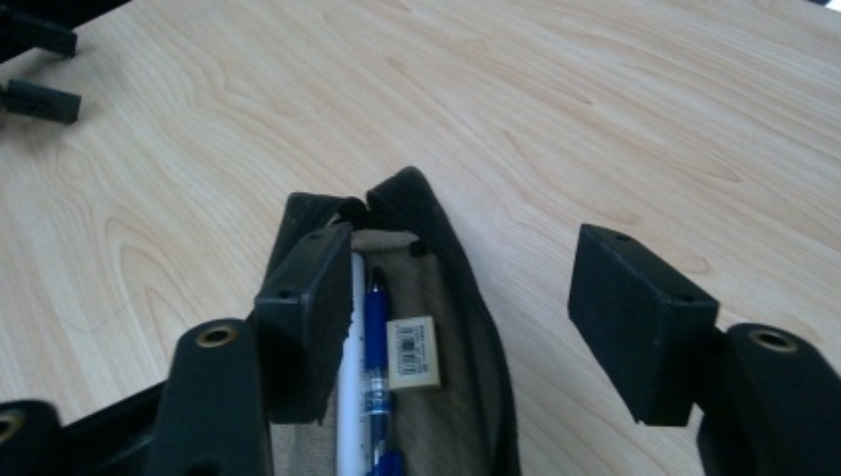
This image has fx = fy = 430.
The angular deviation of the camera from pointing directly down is 32°.
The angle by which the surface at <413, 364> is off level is 1°.
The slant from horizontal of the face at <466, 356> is 2°.
